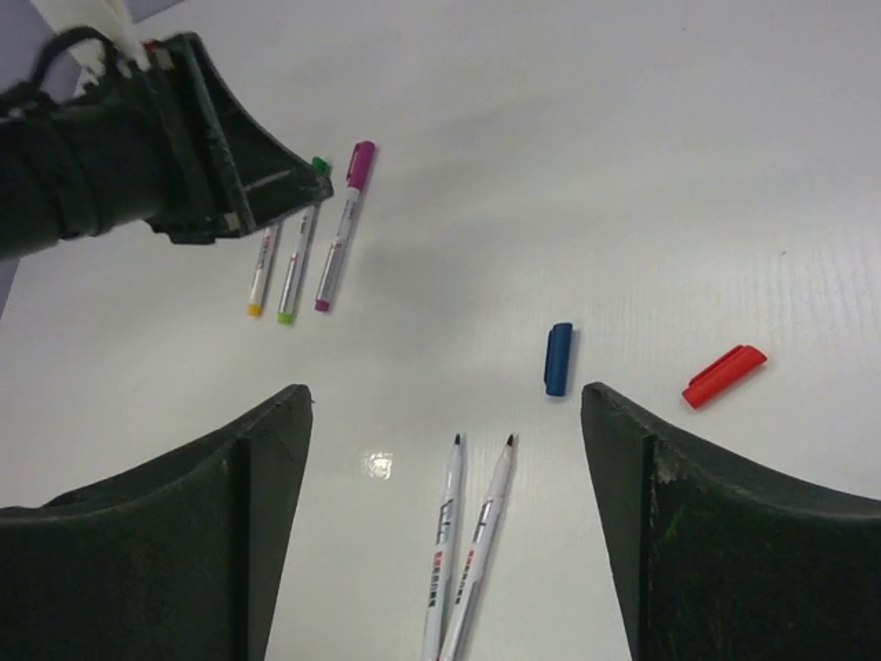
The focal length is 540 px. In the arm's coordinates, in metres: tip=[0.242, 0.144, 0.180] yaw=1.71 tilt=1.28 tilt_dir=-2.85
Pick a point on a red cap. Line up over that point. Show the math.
Red cap: pixel (724, 376)
Where the gripper would land: (593, 460)
Gap right in the picture ~ 0.071 m
Gap up in the picture ~ 0.036 m
Picture right, in the arm's axes = (cos(yaw), sin(yaw)) = (cos(1.71), sin(1.71)) = (-0.139, 0.990)
Picture up, in the arm's axes = (-sin(yaw), cos(yaw)) = (-0.990, -0.139)
Move = gap right * picture right + gap up * picture up = 0.071 * (-0.139, 0.990) + 0.036 * (-0.990, -0.139) = (-0.046, 0.065) m
Goal = tip + move = (0.242, 0.144) + (-0.046, 0.065) = (0.196, 0.209) m
Distance to move = sqrt((-0.046)**2 + 0.065**2) = 0.080 m
Lined up before moving (within 0.02 m)? 0.080 >= 0.02, so no
